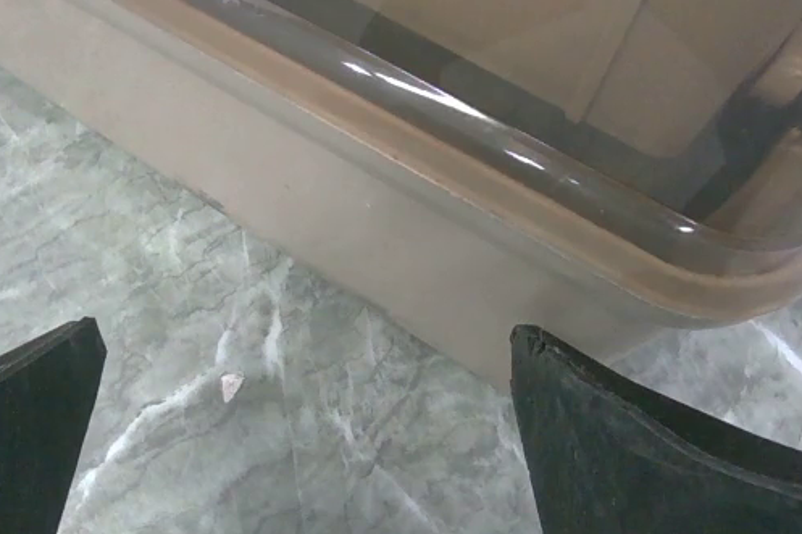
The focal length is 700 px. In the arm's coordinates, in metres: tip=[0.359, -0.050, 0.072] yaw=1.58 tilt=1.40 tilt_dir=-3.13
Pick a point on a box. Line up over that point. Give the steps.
Box: pixel (404, 173)
Spot straight below the gripper: (313, 427)
Error right in the image ≈ 0.021 m
Error up in the image ≈ 0.017 m
Image right, in the arm's axes = (cos(yaw), sin(yaw)) = (cos(1.58), sin(1.58)) = (-0.009, 1.000)
Image up, in the arm's axes = (-sin(yaw), cos(yaw)) = (-1.000, -0.009)
Move = error right × image right + error up × image up = 0.021 × (-0.009, 1.000) + 0.017 × (-1.000, -0.009) = (-0.017, 0.021) m
Target = tip + move = (0.359, -0.050) + (-0.017, 0.021) = (0.342, -0.029) m
Length of the move = √((-0.017)² + 0.021²) = 0.027 m
Lined up to begin with (within 0.02 m)? 0.027 ≥ 0.02, so no
